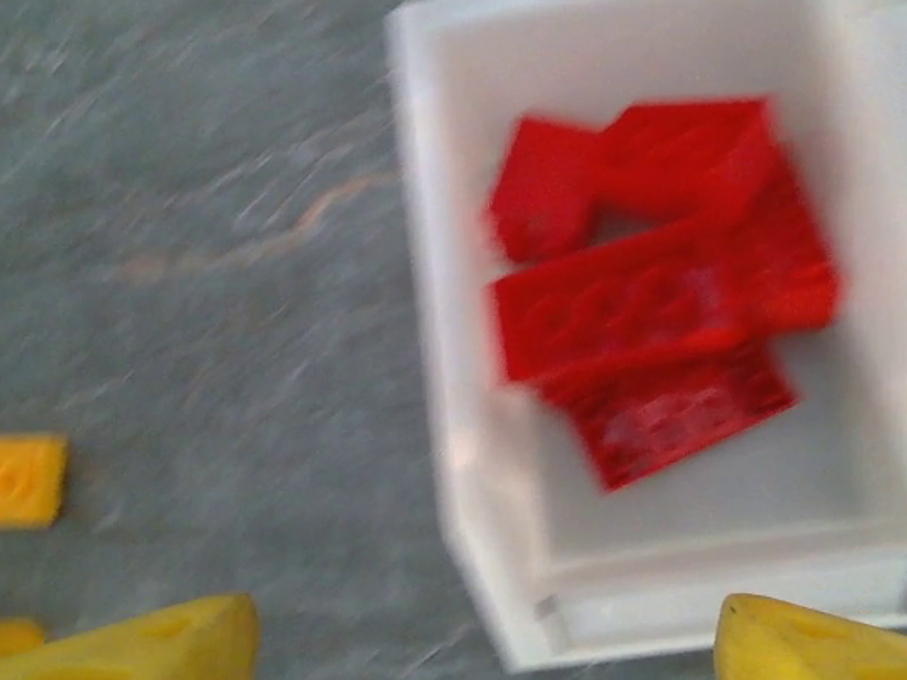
Shifting the gripper to the camera's right: is that moving closer to the red legos at column 666, row 332? -> yes
Which way must the camera pan, left or right, for the red legos at column 666, row 332 to leave the frame without ever passing the middle? -> left
